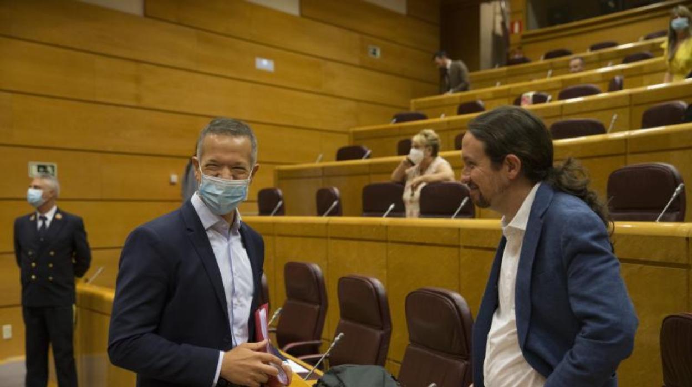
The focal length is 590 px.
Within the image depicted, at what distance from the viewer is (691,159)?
2.96 meters

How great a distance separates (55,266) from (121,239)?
201 cm

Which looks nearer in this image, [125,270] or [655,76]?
[125,270]

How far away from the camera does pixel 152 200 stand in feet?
18.3

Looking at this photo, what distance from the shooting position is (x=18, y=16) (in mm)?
4812

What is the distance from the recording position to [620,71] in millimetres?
5762

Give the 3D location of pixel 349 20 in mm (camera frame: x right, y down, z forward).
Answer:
(40, -2255, 7660)

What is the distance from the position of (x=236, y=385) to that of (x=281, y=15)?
627cm

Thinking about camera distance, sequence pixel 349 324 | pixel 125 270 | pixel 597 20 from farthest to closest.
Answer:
1. pixel 597 20
2. pixel 349 324
3. pixel 125 270

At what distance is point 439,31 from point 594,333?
29.0 feet

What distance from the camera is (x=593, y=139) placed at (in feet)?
11.2

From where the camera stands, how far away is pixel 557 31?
28.7ft

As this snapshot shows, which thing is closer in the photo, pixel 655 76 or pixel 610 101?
pixel 610 101

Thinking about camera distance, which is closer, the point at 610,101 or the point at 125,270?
the point at 125,270

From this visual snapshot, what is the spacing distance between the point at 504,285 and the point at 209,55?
17.9ft

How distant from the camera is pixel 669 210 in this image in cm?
256

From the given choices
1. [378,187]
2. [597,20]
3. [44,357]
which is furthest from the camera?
[597,20]

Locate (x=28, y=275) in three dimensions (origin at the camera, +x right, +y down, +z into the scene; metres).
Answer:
(-1.83, 0.47, 3.37)

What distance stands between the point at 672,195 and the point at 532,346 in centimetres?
186

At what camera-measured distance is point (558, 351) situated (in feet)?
3.42

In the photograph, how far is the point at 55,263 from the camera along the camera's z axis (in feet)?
11.1

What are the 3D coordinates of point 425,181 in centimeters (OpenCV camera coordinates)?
(51, -8, 380)

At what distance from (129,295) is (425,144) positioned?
9.92 ft
